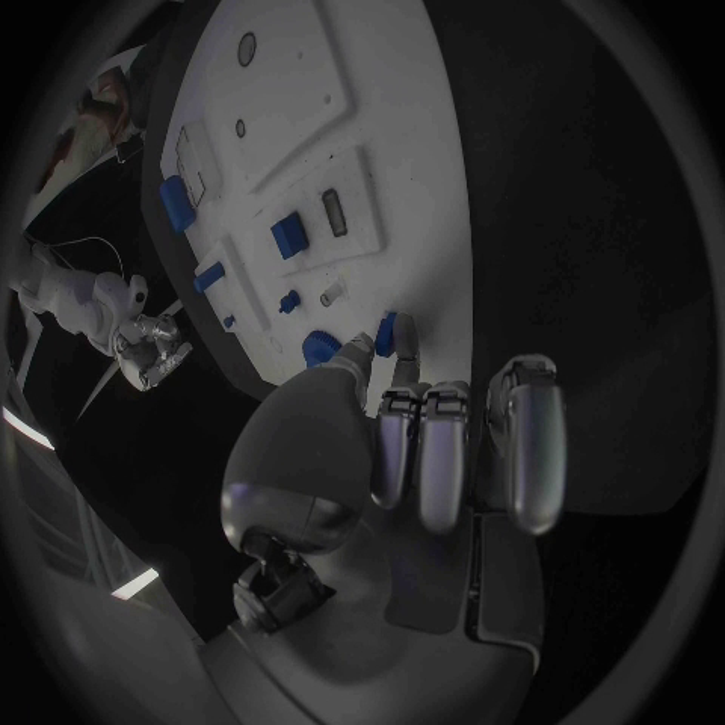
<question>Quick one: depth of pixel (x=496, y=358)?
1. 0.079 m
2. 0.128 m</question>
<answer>2</answer>
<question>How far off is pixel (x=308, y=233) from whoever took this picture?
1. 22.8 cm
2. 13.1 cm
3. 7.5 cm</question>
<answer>2</answer>
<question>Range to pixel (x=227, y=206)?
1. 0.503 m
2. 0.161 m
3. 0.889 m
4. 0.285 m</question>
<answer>2</answer>
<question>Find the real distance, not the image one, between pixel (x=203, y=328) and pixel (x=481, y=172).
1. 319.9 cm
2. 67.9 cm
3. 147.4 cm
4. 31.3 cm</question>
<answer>2</answer>
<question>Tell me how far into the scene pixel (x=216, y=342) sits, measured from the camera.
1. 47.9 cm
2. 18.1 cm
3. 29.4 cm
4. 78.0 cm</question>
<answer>1</answer>
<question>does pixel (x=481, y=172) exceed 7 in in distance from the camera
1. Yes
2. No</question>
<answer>2</answer>
